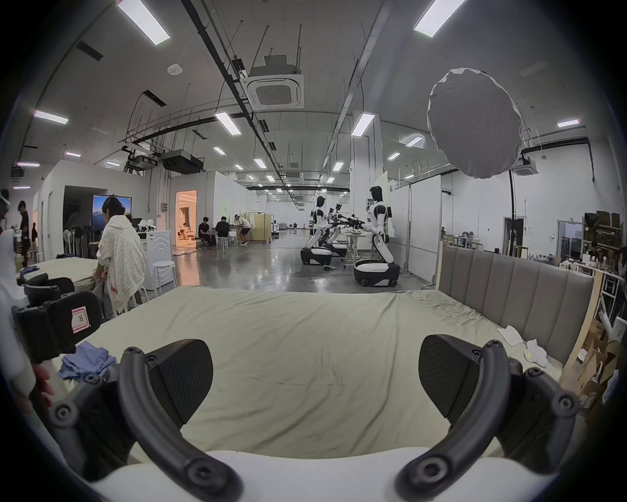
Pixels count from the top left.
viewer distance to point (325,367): 1.7 ft
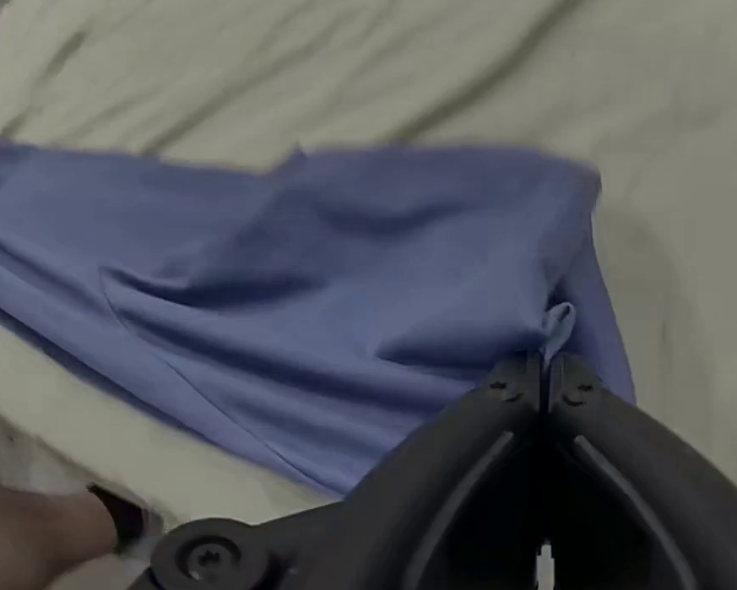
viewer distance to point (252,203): 0.9 ft
